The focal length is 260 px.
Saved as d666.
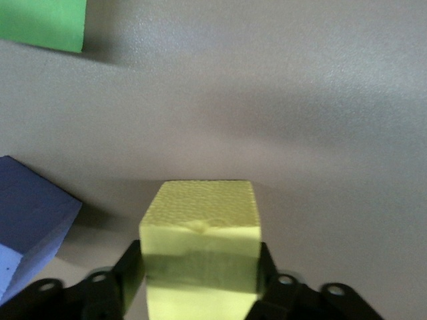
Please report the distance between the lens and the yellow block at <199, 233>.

I'd say 12.5 cm.

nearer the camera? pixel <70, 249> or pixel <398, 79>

Pixel <398, 79> sits closer.

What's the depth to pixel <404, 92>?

I'd estimate 15.6 cm.

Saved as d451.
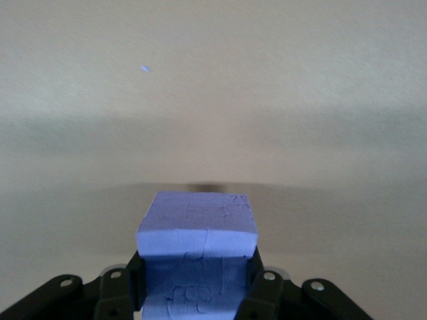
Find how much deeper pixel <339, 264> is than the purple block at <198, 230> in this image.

10.7 cm.

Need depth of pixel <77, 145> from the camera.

Roughly 21.8 cm from the viewpoint.

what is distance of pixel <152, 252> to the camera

Close to 12.9 cm.

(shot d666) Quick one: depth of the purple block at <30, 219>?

Depth: 15.0 cm.

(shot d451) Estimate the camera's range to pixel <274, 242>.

About 23.1 cm from the camera.

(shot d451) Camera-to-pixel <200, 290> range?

13.3 cm or so.

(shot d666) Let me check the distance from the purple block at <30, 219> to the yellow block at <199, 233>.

roughly 10.4 cm

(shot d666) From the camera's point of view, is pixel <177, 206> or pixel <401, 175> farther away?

It would be pixel <401, 175>.

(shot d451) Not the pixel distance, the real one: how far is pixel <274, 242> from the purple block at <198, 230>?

Around 12.6 cm.

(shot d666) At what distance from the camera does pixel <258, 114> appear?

16.3 cm.

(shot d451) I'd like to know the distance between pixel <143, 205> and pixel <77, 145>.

Roughly 7.5 cm.

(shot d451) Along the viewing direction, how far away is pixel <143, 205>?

Pixel <143, 205> sits about 22.7 cm away.

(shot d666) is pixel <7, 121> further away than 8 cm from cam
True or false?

True

